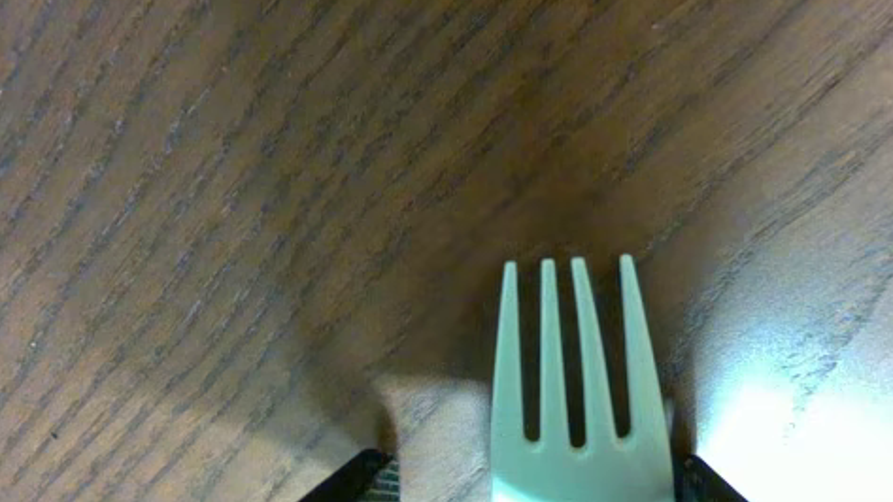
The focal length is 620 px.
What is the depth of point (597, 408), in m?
0.082
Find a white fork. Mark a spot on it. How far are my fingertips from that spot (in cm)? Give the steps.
Where the fingertips would meet: pixel (525, 501), depth ≈ 9.5 cm
White fork: pixel (580, 497), depth ≈ 8.1 cm
Forward = object depth - fingertip depth = 8.1 - 9.5 = -1.4 cm
Right of the fingertips ≈ 0.7 cm
Down from the fingertips ≈ -0.6 cm
Distance = √(forward² + right² + down²) = √((-1.4)² + 0.7² + (-0.6)²) = 1.7 cm
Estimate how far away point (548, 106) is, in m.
0.075
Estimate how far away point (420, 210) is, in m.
0.081
